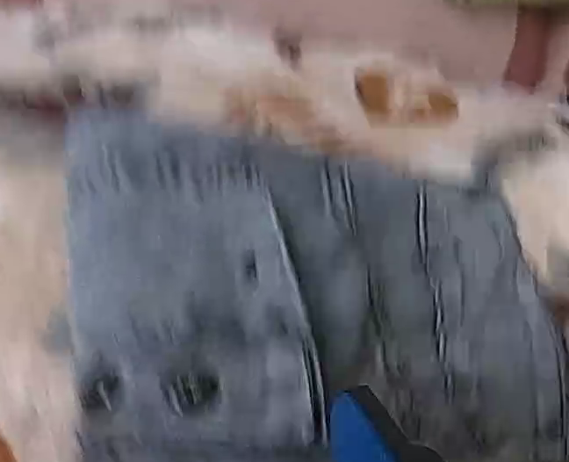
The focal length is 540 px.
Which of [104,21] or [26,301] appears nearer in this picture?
[26,301]

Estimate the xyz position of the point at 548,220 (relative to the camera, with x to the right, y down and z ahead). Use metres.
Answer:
(0.229, -0.011, 0.426)

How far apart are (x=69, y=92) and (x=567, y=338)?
378 mm

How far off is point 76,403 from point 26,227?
0.10m

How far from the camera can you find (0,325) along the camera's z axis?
195 mm

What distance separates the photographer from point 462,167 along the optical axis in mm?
447

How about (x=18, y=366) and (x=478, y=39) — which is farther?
(x=478, y=39)

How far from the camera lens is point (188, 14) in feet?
1.81

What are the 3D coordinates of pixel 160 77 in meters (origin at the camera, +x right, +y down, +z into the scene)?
(-0.095, -0.122, 0.410)

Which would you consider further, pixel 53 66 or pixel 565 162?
pixel 565 162

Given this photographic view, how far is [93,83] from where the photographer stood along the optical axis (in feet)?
1.23

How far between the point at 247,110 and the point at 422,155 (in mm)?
149

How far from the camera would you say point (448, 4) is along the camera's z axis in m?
0.65

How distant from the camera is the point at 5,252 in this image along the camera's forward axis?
0.23 metres

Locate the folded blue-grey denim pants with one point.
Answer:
(236, 349)

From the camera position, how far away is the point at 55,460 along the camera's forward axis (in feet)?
0.53

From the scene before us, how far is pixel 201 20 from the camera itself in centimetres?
54.6

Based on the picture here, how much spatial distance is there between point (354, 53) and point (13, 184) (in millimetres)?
456
